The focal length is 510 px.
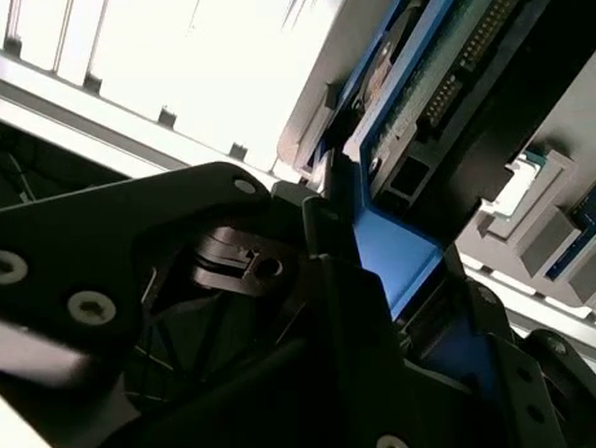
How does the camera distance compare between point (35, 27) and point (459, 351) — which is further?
point (35, 27)

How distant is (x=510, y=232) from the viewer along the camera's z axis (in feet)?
0.879

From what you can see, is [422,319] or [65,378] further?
[422,319]

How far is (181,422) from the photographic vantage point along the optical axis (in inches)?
2.54

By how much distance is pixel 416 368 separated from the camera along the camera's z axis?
9.1 cm

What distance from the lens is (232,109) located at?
0.880 feet

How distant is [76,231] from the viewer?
7.9 centimetres

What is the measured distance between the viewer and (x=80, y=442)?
2.47 inches

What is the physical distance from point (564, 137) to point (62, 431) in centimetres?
25.6

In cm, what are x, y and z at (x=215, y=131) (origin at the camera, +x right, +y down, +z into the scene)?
(-4.3, -4.8, 27.5)

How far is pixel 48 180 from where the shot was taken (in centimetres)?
124.6

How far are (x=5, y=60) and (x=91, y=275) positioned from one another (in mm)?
242

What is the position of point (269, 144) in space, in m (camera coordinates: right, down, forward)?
(-0.015, -0.042, 0.275)

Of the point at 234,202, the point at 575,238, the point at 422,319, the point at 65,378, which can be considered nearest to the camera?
the point at 65,378

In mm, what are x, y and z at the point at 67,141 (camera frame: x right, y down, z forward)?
(-122, -44, 283)

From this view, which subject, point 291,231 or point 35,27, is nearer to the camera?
point 291,231

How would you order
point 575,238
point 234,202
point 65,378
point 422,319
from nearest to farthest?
point 65,378 < point 234,202 < point 422,319 < point 575,238

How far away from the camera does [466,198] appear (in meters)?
0.115

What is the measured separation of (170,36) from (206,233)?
18.2 centimetres

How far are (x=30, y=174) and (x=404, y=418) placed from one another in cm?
134.4

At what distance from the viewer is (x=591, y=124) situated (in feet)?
0.802

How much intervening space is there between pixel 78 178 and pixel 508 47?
126.7cm

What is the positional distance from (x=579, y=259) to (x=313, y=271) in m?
0.219
